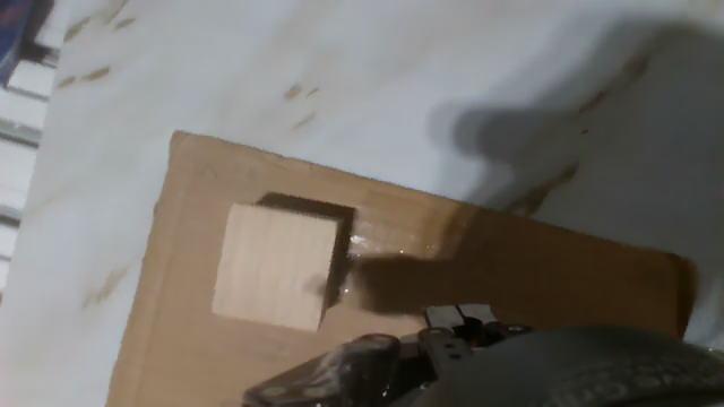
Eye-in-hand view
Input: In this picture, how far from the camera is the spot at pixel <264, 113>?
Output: 24.3cm.
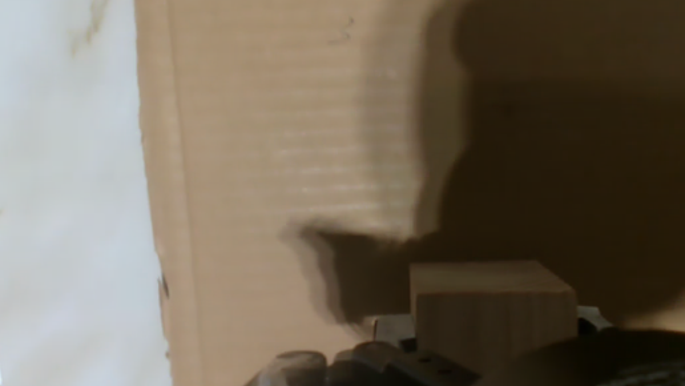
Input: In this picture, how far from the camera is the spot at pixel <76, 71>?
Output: 24.9cm.
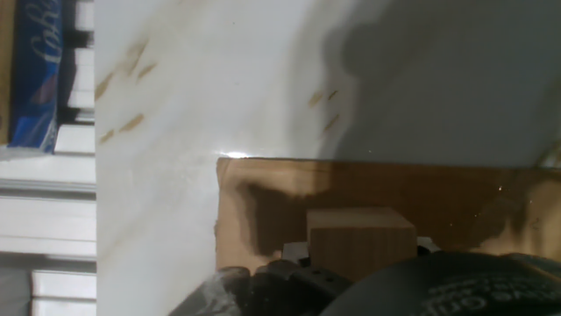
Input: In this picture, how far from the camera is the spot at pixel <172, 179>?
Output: 23.7cm.
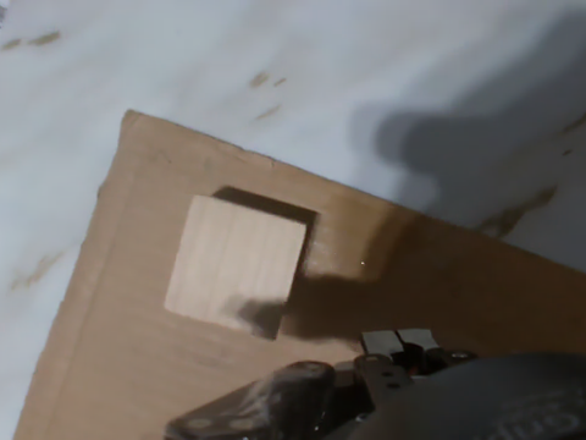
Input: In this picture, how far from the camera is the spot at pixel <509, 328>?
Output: 27.9cm.
